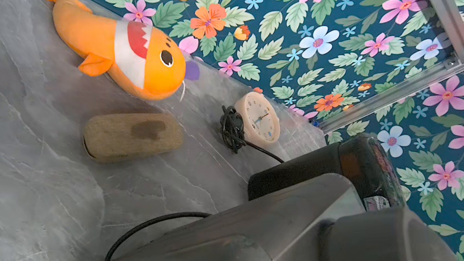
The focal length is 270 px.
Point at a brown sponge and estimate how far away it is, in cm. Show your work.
Position in the image: (133, 137)
Endpoints: (83, 140), (183, 131)
Span in the image = sqrt((183 - 83)^2 + (140 - 131)^2) = 100 px
Actual span ≈ 15.6 cm
Depth = focal length * actual span / span in the image = 270 * 15.6 / 100 = 42.1 cm
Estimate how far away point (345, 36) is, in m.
0.637
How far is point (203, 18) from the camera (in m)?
0.557
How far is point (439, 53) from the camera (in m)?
0.707
